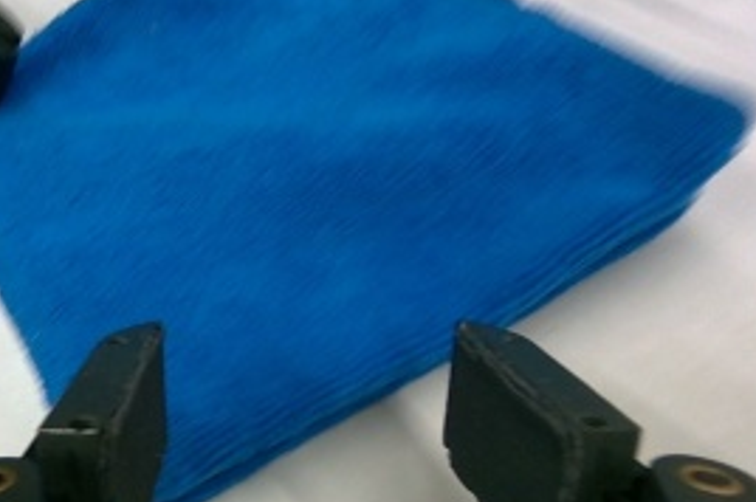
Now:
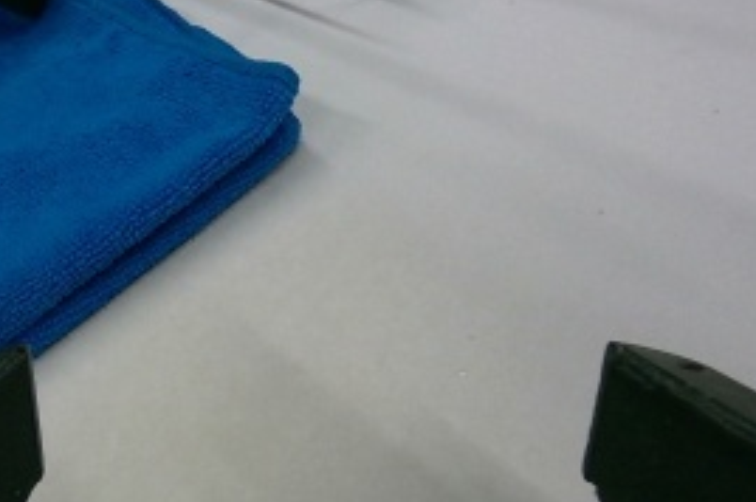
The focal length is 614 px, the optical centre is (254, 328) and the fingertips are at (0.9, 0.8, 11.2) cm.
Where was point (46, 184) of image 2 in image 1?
[327, 190]
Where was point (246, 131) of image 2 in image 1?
[645, 200]
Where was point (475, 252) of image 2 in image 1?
out of view
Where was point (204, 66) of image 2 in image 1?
[579, 53]
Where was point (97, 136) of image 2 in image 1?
[405, 133]
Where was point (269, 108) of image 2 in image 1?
[685, 167]
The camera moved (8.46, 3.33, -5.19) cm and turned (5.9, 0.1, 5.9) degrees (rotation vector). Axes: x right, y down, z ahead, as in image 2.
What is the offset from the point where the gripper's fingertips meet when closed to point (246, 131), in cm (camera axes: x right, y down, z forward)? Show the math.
Same point in image 1: (645, 200)
Lens distortion: small
With the camera's turn undone = (645, 200) rotated by (-5.9, -0.1, -5.9) degrees = (624, 226)
Parallax in x = 624 - 246 = 378 px
Pixels from centre = 624 - 254 = 370 px
Depth = (focal length · move right - pixels from centre · move ahead) / parallax = (614 · 8.46 - 370 · (-5.19)) / 378 = (5194.44 - (-1920.3)) / 378 = 7114.74 / 378 = 18.8 cm
Right of the camera = (x - centre x) · depth / focal length = (246 - 254) · 18.8 / 614 = -0.2 cm
Down from the camera = (y - centre y) · depth / focal length = (131 - 328) · 18.8 / 614 = -6.0 cm
From the fingertips = (right, down, depth) - fingertips = (-0.2, -6.0, 18.8) - (0.9, 0.8, 11.2) = (-1.1, -6.8, 7.6) cm
Between the fingers? no
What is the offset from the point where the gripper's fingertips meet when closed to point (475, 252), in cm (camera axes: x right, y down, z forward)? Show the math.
Same point in image 1: out of view, so can't triangulate
Depth ≈ 16.2 cm
Right of the camera = (x - centre x) · depth / focal length = (475 - 254) · 16.2 / 614 = 5.8 cm
Down from the camera = (y - centre y) · depth / focal length = (252 - 328) · 16.2 / 614 = -2.0 cm
From the fingertips = (right, down, depth) - fingertips = (5.8, -2.0, 16.2) - (0.9, 0.8, 11.2) = (4.9, -2.8, 5.0) cm
Between the fingers? no
